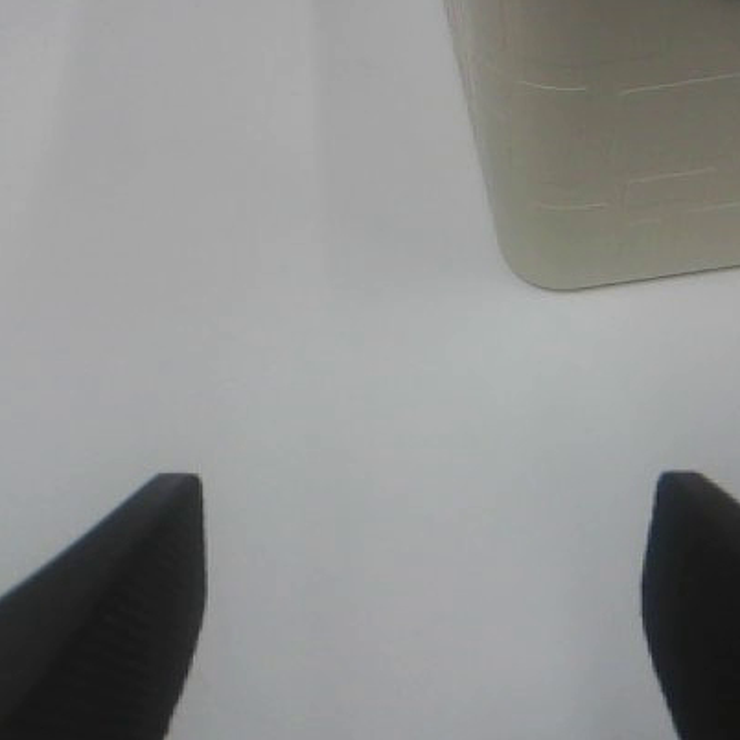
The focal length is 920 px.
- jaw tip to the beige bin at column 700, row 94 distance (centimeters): 26.4
